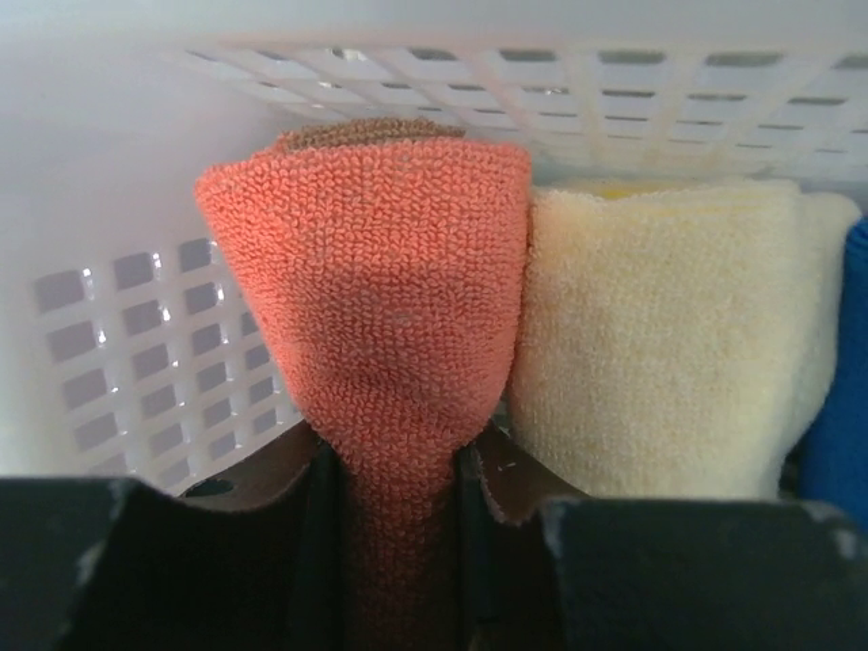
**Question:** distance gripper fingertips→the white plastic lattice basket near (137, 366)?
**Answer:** 2.7 inches

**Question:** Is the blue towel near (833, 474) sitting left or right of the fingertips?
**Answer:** right

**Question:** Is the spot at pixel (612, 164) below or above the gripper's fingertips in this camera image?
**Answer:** above

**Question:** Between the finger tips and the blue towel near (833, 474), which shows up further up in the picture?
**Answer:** the finger tips

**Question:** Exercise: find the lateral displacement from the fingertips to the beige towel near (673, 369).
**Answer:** right: 1.9 inches

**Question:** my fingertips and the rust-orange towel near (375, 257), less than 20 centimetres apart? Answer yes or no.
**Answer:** yes

